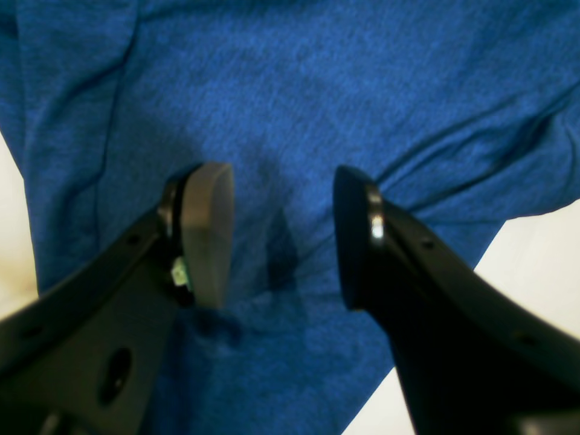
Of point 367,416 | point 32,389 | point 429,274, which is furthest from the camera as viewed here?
point 367,416

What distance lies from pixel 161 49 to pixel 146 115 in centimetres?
3.4

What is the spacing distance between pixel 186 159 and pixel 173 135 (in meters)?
0.01

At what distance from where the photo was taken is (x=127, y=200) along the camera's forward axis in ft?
0.55

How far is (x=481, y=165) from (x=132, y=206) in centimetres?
19.7

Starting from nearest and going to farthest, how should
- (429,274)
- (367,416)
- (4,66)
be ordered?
(429,274) < (4,66) < (367,416)

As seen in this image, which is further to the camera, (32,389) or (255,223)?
(255,223)

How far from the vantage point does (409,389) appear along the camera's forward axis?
8.0 centimetres

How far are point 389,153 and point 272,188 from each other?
0.07 metres

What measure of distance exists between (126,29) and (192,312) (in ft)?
0.48

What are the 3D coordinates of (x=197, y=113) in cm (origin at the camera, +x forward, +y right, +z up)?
(17.1, -4.8, 5.4)

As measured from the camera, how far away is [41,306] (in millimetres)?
60

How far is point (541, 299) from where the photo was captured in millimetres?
230

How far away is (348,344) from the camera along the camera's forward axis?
20.2 cm

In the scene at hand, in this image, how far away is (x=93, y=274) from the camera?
7.0 centimetres

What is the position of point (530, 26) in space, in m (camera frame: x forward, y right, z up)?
(0.201, 0.143, 0.114)

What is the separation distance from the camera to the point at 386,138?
0.19 meters

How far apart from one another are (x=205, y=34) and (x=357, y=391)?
22.3 cm

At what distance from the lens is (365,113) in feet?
0.61

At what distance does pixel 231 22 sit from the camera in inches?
6.68

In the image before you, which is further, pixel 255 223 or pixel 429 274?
pixel 255 223

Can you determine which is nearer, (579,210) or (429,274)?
(429,274)

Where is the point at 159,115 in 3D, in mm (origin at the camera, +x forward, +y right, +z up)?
(167, -67, 52)
